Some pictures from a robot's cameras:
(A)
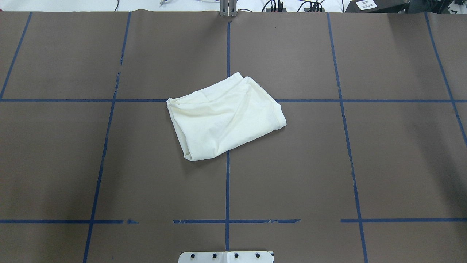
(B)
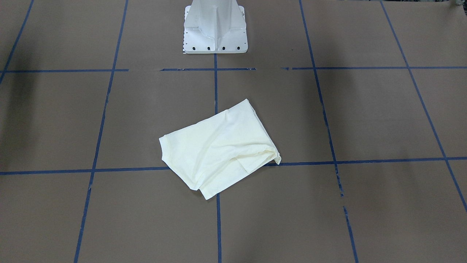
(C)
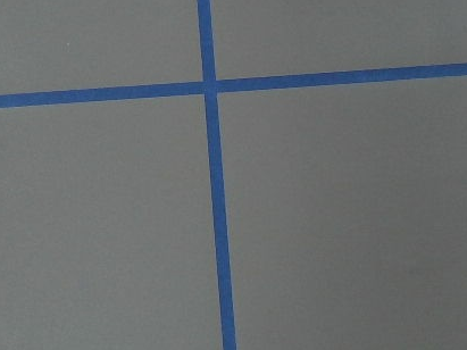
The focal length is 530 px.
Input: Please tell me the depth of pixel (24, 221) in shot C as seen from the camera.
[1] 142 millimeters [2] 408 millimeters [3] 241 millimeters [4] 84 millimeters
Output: 2
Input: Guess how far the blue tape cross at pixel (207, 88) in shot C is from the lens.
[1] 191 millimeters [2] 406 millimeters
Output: 2
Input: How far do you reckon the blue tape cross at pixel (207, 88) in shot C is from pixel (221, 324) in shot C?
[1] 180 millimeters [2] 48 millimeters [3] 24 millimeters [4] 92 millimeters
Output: 1
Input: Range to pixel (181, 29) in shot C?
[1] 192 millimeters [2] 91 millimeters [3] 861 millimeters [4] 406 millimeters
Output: 4
